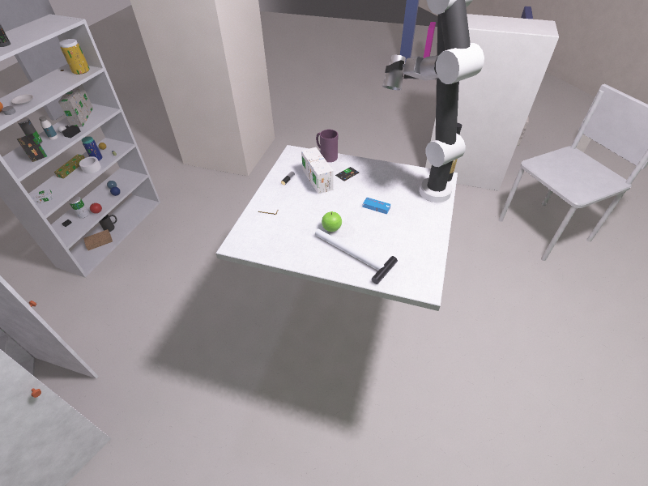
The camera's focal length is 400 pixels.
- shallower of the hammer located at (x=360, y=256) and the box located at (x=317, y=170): the hammer
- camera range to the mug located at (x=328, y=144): 5.2 feet
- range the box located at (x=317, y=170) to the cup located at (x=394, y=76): 1.4 feet
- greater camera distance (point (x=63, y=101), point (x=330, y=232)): point (x=63, y=101)
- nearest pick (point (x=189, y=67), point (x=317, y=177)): point (x=317, y=177)
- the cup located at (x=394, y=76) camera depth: 4.6 feet
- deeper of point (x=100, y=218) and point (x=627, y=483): point (x=100, y=218)
